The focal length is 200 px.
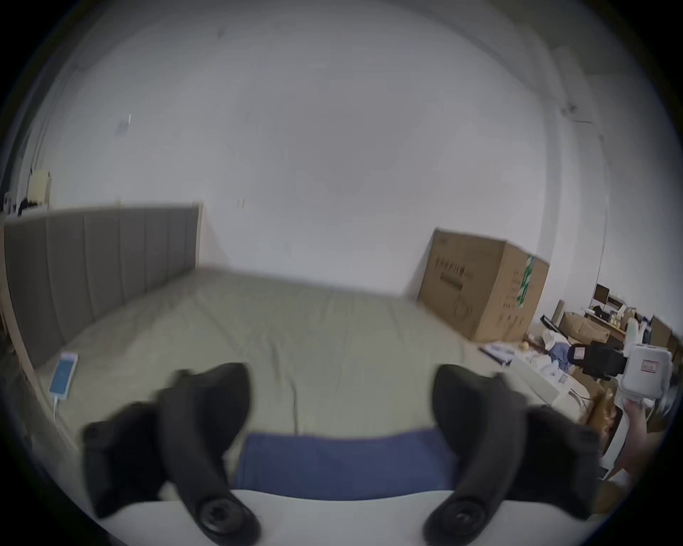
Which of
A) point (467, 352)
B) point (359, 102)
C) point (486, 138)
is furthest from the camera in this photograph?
point (486, 138)

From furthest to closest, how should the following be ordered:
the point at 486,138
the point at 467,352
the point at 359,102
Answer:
the point at 486,138 > the point at 359,102 > the point at 467,352

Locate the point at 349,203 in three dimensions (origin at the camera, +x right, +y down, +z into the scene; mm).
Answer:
(45, -415, 1148)

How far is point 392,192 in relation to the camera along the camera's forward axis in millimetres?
1162

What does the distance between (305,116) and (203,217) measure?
0.87 m

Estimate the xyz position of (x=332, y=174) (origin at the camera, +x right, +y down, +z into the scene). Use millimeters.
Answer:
(-57, -580, 1081)

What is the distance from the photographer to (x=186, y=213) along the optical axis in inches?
32.73

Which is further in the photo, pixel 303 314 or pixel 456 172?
pixel 456 172

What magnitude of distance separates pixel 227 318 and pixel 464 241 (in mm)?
1174

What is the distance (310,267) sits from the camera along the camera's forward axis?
3.995 feet

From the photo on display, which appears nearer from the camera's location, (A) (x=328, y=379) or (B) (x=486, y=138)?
(A) (x=328, y=379)

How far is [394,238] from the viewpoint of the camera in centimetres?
124.8

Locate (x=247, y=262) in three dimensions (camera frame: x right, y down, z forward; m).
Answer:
(-0.578, -0.068, 1.150)

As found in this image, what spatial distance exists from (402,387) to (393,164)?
1.18m

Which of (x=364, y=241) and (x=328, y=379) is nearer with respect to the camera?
(x=328, y=379)

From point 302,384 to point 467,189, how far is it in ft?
5.13

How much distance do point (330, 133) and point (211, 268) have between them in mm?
1064

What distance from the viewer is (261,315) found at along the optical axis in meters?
0.68

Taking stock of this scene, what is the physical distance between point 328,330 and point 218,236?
910 mm

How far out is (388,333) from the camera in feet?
2.49

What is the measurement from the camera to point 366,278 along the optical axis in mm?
1291

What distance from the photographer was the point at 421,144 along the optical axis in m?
1.09

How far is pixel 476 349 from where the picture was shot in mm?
733
